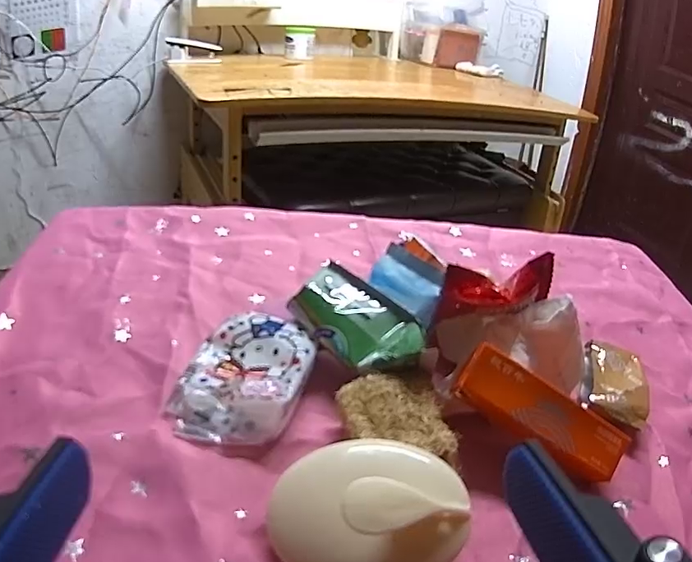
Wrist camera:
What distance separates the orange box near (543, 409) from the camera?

Depth: 21.5 cm.

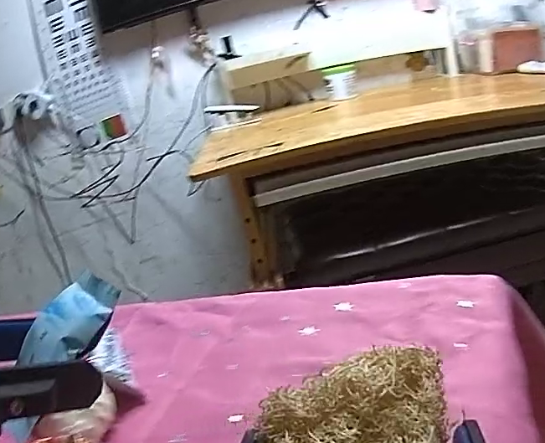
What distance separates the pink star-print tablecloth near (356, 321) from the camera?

Depth: 34.5 cm.

